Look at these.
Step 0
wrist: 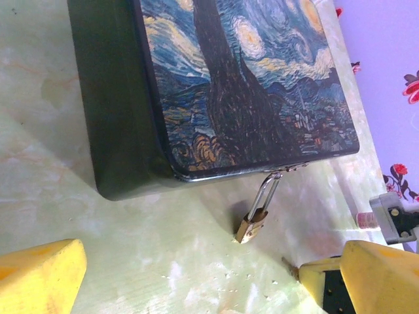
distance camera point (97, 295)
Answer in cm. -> about 15.2cm
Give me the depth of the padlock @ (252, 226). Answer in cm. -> about 22.2cm
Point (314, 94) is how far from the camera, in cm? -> about 22.3cm
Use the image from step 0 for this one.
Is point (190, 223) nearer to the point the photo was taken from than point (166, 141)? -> no
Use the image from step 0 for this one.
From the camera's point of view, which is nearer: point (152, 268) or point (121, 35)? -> point (121, 35)
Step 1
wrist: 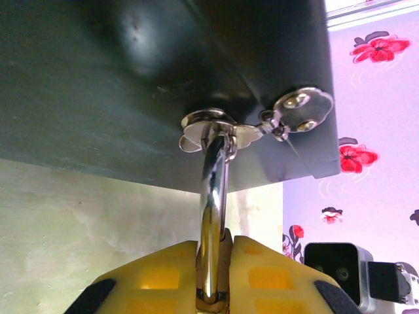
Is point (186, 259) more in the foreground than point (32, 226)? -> yes
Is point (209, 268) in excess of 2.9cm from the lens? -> yes
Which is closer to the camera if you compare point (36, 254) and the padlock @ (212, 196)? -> the padlock @ (212, 196)
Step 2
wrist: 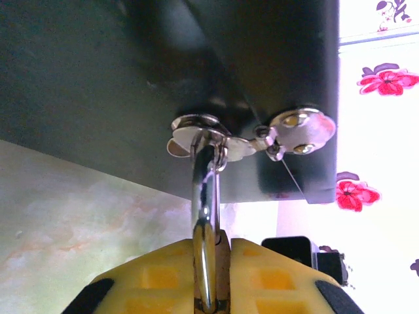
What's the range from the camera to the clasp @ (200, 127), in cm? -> about 7.2cm
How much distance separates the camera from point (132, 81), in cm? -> about 6.3cm
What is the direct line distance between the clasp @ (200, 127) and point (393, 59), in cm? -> about 71.0cm
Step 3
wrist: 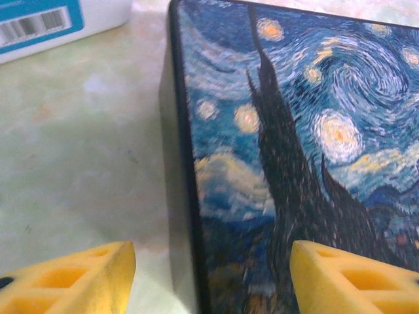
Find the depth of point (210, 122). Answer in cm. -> about 12.1cm
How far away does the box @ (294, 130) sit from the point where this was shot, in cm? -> about 13.3cm
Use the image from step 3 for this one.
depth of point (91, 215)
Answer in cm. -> about 17.3cm
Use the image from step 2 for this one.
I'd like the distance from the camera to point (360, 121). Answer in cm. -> about 58.5cm
